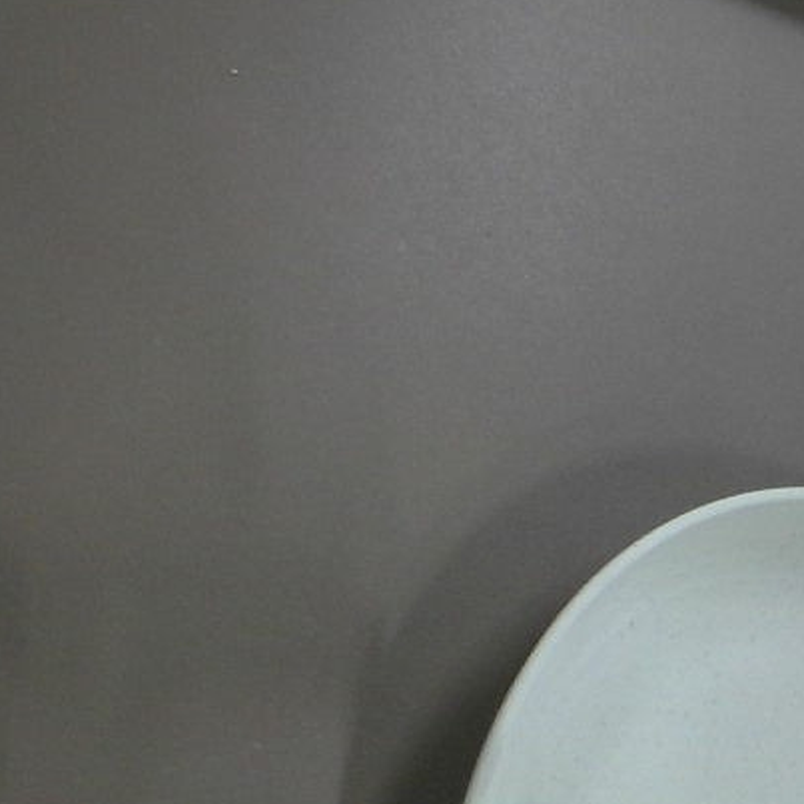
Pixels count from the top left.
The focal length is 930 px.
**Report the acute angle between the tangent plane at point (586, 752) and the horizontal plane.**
15°

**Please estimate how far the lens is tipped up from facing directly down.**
24°

